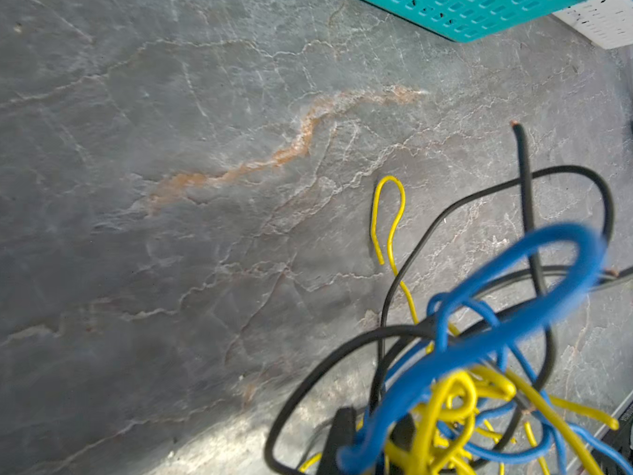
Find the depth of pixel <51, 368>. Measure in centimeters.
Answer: 11.9 centimeters
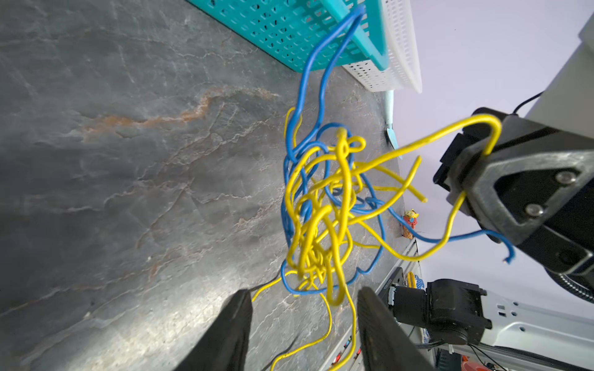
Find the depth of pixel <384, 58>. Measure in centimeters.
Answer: 22.3 centimeters
